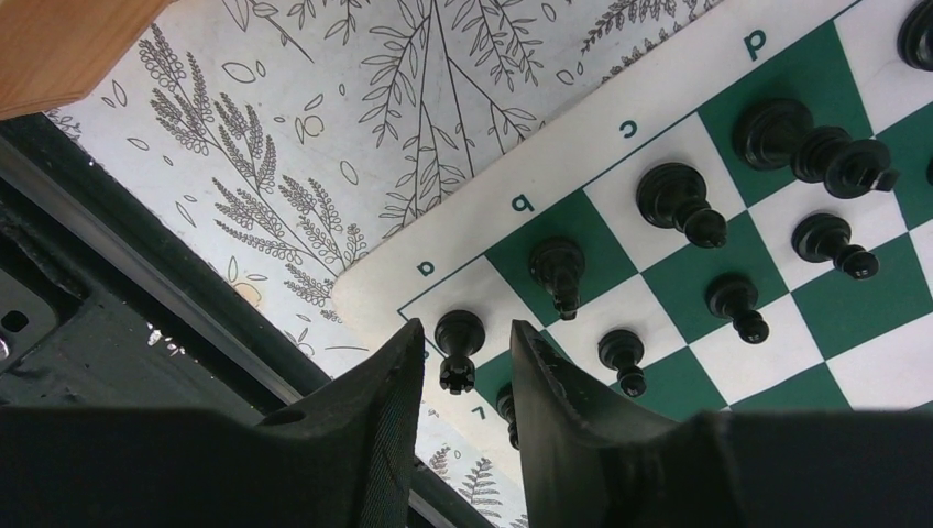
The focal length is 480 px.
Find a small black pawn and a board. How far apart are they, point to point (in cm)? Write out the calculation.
Small black pawn: at (730, 292), depth ~ 15.2 cm
Board: at (844, 358), depth ~ 17.1 cm
Gap in the image plane ~ 5.8 cm
Depth gap = 17.1 - 15.2 = 1.9 cm
Straight-line distance = sqrt(gap in the image plane**2 + depth gap**2) = sqrt(5.8**2 + 1.9**2) = 6.1 cm
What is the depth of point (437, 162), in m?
0.14
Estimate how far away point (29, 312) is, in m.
0.16
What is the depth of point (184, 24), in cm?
12.6
